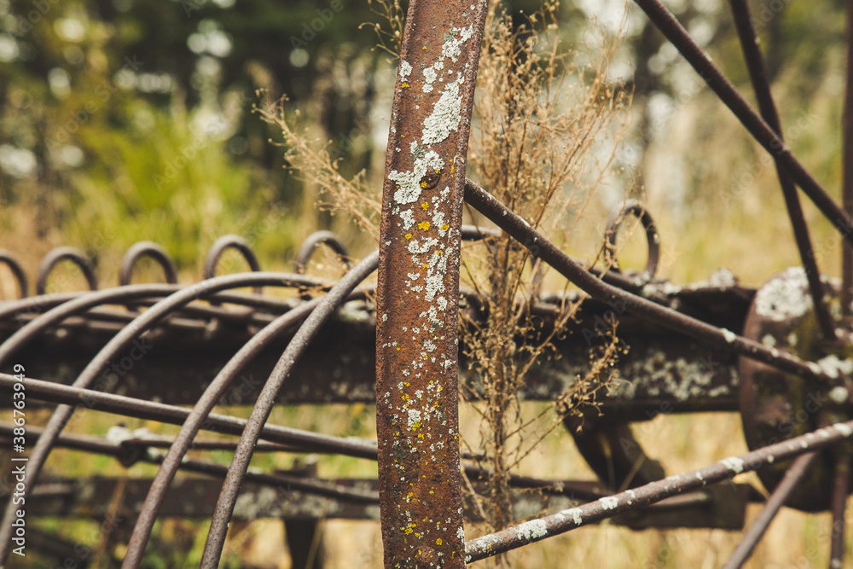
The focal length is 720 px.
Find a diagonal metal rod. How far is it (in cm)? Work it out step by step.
Position in the image: (626, 298)
Edges: (465, 198), (828, 382)
Size in pixels = √((828 - 465)² + (382 - 198)²) = 407 px
True size ≈ 38.0 cm
Depth = focal length · true size / size in pixels = 720 · 38.0 / 407 = 67.2 cm
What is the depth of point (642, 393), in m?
0.96
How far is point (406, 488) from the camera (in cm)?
53.2
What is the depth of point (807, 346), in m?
0.97
